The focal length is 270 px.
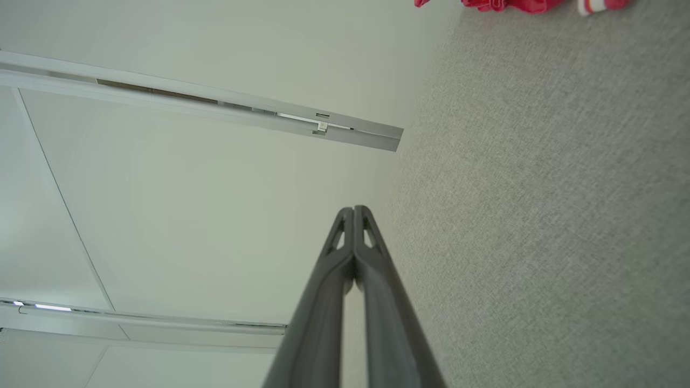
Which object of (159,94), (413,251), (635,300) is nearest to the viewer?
(635,300)

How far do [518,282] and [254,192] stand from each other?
2.578ft

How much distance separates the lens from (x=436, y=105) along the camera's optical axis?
0.310 meters

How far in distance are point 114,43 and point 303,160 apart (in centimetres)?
52.0

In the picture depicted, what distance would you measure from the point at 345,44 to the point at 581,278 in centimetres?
63.0

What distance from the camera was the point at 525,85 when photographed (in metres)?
0.184

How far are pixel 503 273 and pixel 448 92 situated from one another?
0.198 metres

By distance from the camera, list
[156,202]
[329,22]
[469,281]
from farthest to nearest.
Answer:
1. [156,202]
2. [329,22]
3. [469,281]

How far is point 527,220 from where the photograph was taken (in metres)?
0.167

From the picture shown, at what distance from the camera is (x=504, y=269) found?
0.587 ft

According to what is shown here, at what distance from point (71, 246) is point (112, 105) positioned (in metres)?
0.579

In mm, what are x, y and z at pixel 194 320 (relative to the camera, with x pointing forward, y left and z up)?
(1240, 714, -606)

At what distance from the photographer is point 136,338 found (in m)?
1.191

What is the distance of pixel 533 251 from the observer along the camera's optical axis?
160mm

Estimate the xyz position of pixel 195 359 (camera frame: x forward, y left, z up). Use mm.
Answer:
(1173, 675, -750)

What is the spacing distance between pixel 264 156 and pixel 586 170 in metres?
0.738

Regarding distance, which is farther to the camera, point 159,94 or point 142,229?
point 142,229

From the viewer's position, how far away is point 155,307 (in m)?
1.118

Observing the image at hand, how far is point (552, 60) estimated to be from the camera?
16.4 centimetres

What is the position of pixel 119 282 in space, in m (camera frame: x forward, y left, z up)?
(0.997, 0.873, -0.346)

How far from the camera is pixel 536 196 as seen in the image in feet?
0.536

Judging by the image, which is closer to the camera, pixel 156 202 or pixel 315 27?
pixel 315 27

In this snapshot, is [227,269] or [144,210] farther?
[227,269]
